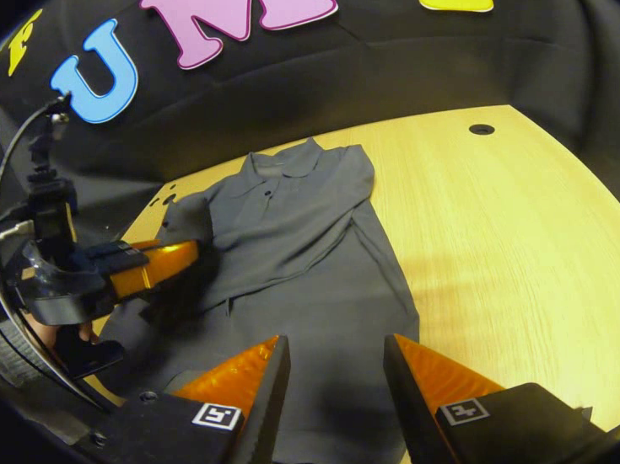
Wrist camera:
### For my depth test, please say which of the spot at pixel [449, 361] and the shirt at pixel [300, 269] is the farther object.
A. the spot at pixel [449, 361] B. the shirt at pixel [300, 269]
B

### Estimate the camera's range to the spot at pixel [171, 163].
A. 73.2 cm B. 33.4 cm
A

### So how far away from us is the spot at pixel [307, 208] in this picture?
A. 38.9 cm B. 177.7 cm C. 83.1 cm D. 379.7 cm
A

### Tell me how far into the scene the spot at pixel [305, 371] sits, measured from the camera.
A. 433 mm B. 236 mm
B

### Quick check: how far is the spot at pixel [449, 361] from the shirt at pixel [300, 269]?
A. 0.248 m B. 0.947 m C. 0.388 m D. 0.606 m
A

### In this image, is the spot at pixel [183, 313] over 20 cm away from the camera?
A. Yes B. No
A

